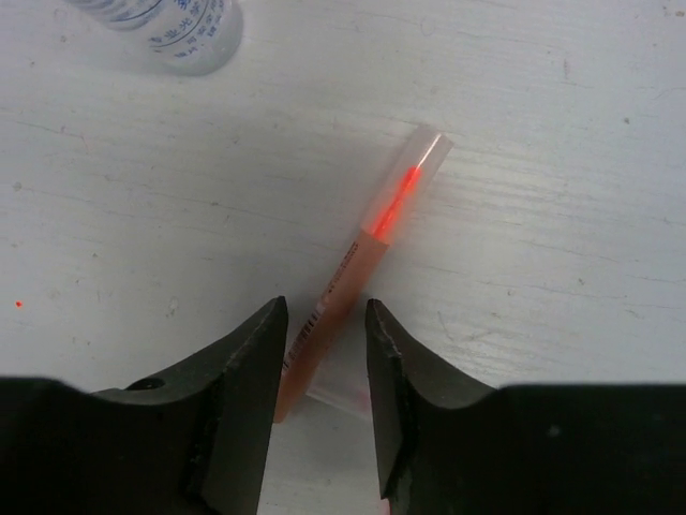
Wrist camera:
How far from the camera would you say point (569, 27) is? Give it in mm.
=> The camera is 132 millimetres from point (569, 27).
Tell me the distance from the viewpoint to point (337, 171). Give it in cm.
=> Estimated at 14.2 centimetres.
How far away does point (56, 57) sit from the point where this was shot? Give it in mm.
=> Roughly 139 millimetres.
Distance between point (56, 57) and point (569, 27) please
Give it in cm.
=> I'd say 16.8 centimetres.
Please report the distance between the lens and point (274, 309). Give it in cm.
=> About 13.2 centimetres from the camera.
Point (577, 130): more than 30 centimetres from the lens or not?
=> No.
